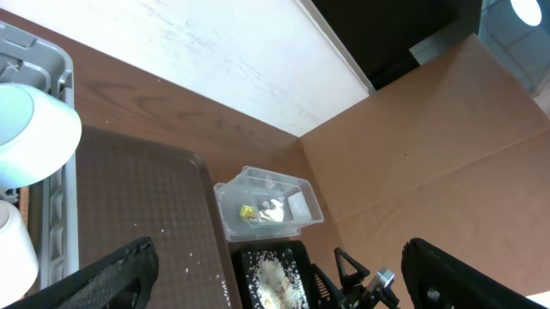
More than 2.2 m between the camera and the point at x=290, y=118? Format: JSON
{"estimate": false}
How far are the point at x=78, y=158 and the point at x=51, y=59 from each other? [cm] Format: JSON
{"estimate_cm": 14.3}
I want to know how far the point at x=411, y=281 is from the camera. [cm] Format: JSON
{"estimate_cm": 8.9}
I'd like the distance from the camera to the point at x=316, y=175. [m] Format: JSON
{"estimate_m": 1.200}
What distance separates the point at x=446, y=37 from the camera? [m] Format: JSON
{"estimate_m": 1.077}
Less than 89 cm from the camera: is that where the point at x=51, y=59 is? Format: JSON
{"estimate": true}
